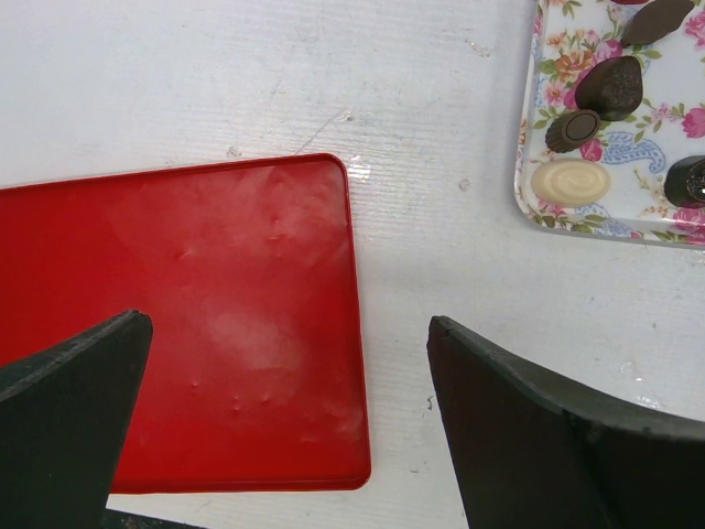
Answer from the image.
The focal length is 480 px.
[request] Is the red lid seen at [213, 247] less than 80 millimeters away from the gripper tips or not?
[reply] No
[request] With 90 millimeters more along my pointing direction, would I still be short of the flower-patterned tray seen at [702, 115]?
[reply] Yes
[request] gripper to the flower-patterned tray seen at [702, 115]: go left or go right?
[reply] Right
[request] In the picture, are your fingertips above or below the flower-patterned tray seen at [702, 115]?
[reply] Below
